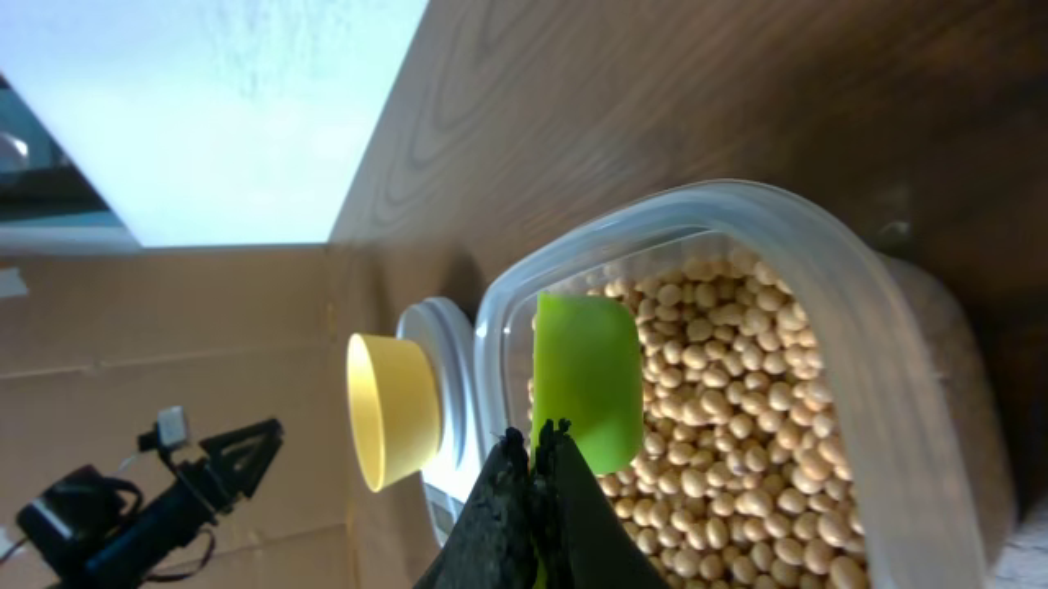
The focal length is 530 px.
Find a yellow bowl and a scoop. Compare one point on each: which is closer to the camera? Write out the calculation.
Yellow bowl: at (395, 406), depth ≈ 35.9 cm
Scoop: at (587, 342), depth ≈ 11.4 cm
Compare the depths: 11.4 < 35.9
Closer to the camera: scoop
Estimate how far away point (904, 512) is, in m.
0.08
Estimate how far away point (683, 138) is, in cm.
20.7
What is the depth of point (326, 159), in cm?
76.4
